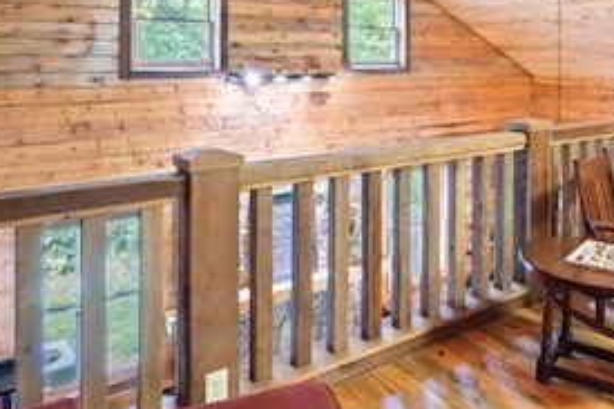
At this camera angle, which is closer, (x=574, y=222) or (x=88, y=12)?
(x=574, y=222)

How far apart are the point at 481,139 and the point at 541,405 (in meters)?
1.18

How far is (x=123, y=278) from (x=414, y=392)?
3815mm

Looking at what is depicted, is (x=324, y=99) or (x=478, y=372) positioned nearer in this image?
(x=478, y=372)

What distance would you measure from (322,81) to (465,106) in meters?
1.94

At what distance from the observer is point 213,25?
222 inches

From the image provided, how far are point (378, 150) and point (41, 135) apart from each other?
357 centimetres

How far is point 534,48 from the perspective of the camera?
654 centimetres

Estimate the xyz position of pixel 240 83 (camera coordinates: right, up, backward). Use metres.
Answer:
(-0.57, 1.11, -5.76)

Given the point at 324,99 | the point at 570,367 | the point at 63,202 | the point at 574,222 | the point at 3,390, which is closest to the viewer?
the point at 63,202

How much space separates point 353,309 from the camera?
5.07 meters

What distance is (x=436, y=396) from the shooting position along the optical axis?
2.57 meters

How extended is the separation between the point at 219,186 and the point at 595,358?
5.78 feet

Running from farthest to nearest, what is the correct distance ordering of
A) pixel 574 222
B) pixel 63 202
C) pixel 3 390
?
1. pixel 3 390
2. pixel 574 222
3. pixel 63 202

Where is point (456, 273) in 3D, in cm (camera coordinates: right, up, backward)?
(73, -33, -300)

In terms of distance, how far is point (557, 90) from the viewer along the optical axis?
7.14 metres

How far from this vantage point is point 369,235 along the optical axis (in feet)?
8.81

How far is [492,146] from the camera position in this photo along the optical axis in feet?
9.50

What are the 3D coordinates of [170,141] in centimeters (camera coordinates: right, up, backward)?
(-111, 57, -563)

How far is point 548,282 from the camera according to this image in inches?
97.3

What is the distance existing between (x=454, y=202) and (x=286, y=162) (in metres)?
0.97

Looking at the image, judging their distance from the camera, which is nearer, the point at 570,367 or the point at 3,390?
the point at 570,367

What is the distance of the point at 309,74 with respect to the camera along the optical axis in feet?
19.7
